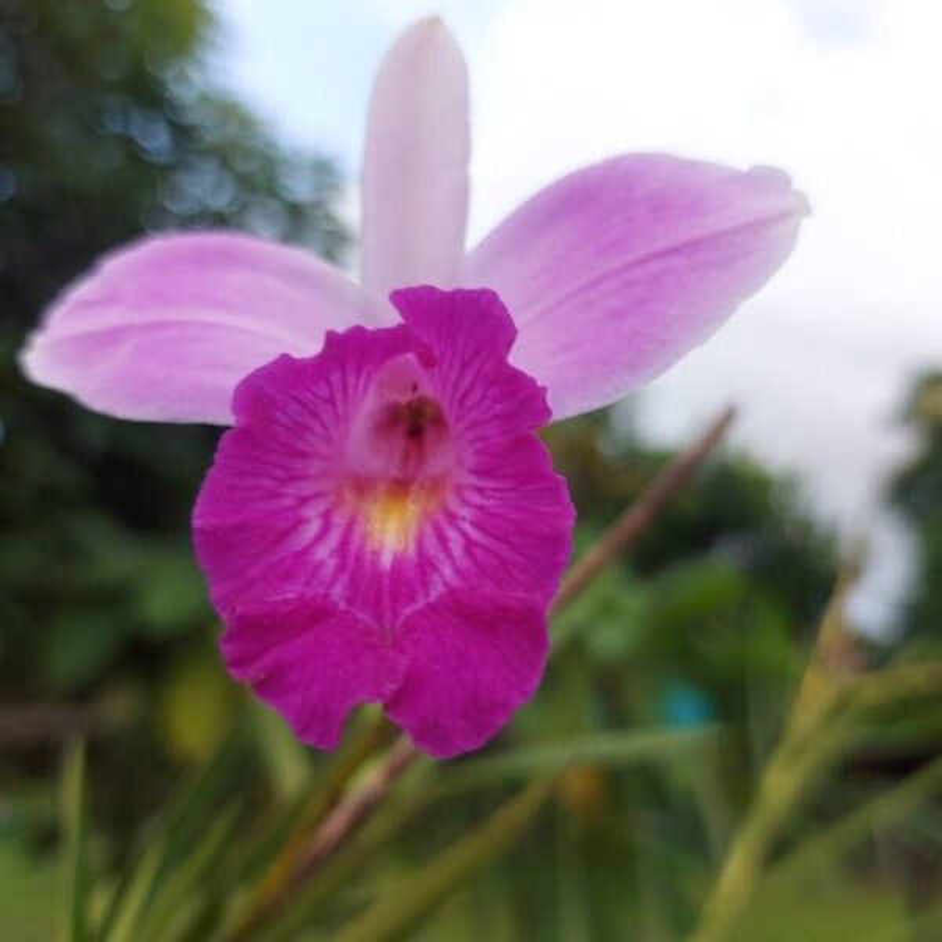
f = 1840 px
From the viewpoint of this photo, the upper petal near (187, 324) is 158 millimeters away.
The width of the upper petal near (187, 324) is 16 millimeters.
